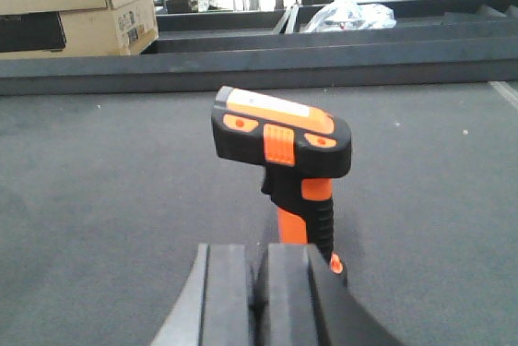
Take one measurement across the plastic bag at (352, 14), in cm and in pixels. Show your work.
Real size ≈ 27.1 cm
Endpoints: (313, 17), (392, 12)
Size in the image = √((392 - 313)² + (17 - 12)²) = 79 px
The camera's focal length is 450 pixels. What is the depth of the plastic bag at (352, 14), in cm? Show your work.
Depth = focal length · real size / size in the image = 450 · 27.1 / 79 = 154.4 cm
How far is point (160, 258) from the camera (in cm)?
47.3
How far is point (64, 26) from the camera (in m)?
0.940
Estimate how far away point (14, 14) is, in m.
0.923
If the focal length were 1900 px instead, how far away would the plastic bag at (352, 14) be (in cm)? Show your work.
Depth = focal length · real size / size in the image = 1900 · 27.1 / 79 = 651.8 cm
